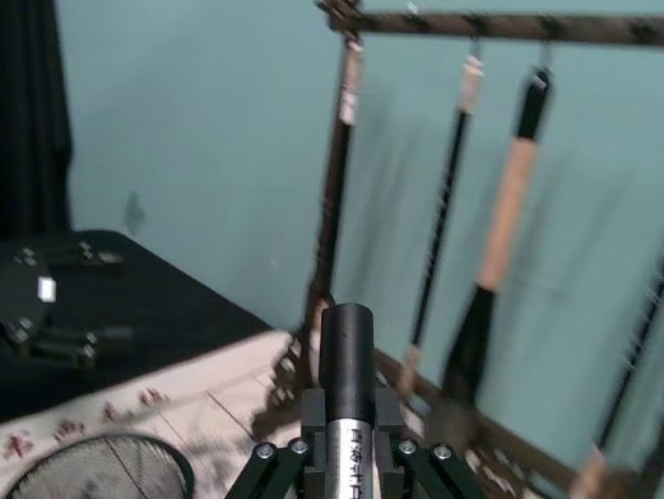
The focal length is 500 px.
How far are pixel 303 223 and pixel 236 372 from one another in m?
0.175

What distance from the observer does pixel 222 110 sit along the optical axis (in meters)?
0.624

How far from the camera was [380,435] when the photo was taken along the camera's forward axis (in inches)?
5.97

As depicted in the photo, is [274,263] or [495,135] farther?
[274,263]

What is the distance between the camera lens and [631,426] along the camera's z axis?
1.220 ft

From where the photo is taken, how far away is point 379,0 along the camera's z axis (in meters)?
0.457

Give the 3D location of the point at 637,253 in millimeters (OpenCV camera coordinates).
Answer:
(215, 3, 352)

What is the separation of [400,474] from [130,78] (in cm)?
76.3

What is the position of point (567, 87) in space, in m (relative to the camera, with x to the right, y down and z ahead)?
(0.172, -0.118, 0.364)

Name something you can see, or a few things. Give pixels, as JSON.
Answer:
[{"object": "water-based marker", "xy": [348, 347]}]

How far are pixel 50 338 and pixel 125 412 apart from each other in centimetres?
13.4

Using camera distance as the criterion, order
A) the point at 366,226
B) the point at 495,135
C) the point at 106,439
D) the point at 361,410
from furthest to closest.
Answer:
the point at 366,226
the point at 495,135
the point at 106,439
the point at 361,410

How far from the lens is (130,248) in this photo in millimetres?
777

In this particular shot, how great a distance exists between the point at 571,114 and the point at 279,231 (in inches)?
13.30

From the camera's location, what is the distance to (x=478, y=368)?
295 millimetres

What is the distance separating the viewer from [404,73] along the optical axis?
1.478ft

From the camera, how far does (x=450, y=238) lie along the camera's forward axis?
0.448 metres

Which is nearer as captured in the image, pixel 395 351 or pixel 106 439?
pixel 106 439
